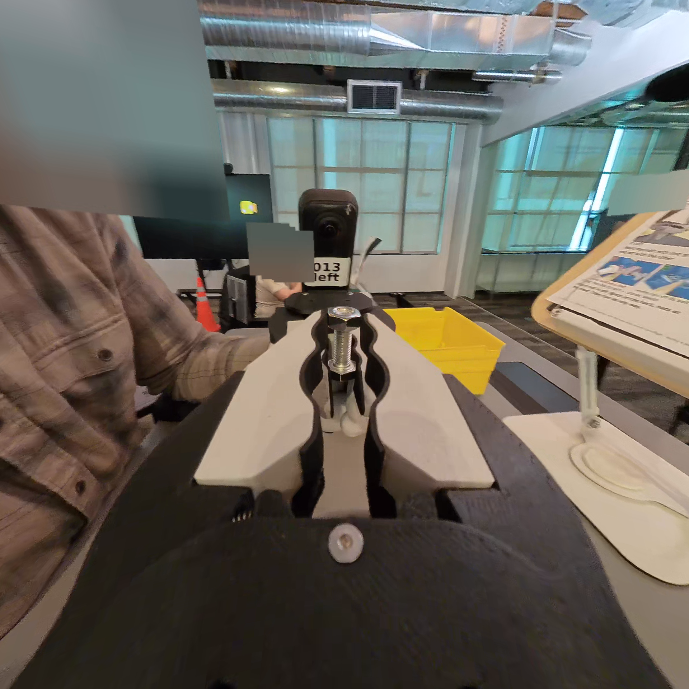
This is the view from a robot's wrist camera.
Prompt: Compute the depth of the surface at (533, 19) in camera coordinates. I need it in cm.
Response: Approximately 254.9 centimeters.

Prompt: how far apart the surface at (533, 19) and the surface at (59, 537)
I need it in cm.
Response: Approximately 426.0 centimeters.

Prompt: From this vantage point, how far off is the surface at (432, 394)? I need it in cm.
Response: Approximately 8.6 centimeters.

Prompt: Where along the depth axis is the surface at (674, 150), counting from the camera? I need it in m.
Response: Approximately 4.394 meters.

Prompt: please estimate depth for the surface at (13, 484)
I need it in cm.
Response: Approximately 22.3 centimeters.

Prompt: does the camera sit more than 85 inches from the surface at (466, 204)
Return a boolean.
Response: True

